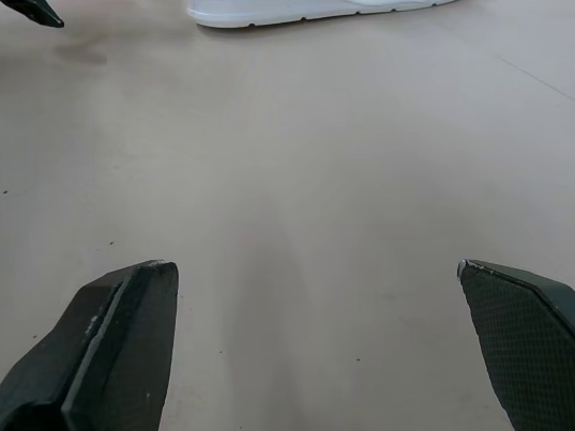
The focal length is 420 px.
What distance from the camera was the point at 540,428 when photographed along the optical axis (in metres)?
0.07

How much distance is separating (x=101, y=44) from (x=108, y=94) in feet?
0.28

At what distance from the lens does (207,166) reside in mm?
194

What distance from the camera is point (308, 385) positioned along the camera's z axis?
0.384 feet

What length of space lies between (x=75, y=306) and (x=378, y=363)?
3.35 inches

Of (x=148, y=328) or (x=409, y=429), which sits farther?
(x=409, y=429)

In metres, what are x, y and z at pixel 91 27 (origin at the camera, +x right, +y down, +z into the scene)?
(-0.157, -0.151, 0.335)

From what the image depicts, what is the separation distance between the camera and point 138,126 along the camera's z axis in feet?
0.73

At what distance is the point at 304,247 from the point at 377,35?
0.752 ft

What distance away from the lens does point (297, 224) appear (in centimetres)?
16.6

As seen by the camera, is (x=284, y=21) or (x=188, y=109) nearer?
(x=188, y=109)

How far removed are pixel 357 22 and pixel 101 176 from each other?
24.6cm

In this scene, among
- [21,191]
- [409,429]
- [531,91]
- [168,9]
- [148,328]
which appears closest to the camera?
[148,328]

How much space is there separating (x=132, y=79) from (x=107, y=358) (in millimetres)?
245

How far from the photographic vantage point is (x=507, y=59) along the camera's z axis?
29.0 centimetres

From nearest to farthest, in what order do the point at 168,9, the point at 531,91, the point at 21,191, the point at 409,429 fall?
the point at 409,429 < the point at 21,191 < the point at 531,91 < the point at 168,9

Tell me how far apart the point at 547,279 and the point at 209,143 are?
0.16 metres

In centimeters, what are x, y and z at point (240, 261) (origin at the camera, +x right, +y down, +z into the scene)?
(-1.7, 1.7, 15.2)

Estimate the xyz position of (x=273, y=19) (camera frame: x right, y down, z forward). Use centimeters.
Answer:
(-1.1, -15.2, 32.9)

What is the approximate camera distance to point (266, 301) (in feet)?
0.46

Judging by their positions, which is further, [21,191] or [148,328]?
[21,191]

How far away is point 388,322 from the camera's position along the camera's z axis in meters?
0.13

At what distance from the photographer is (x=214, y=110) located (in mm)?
233
